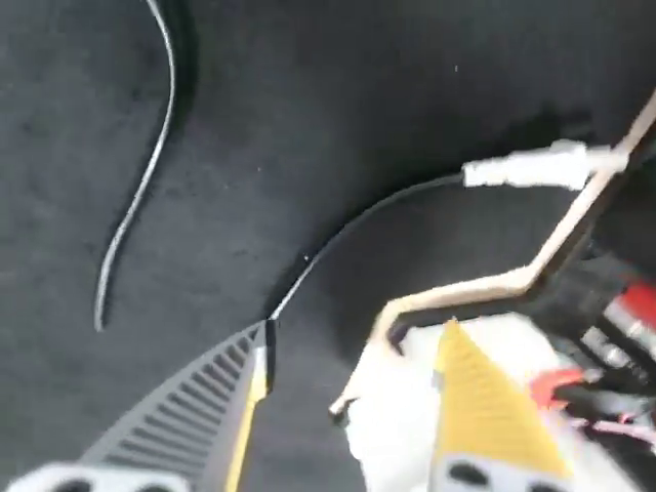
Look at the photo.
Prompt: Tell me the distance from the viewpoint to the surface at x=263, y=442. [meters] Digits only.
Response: 0.246

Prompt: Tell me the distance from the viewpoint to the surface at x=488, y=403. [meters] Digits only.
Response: 0.089

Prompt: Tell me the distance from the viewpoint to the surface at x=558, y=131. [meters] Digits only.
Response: 0.168

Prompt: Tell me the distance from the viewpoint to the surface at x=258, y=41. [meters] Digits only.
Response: 0.145

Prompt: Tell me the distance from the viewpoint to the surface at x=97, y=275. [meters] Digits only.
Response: 0.184

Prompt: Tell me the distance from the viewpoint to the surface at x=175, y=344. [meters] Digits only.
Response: 0.206

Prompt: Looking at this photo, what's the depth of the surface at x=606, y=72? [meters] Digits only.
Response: 0.158

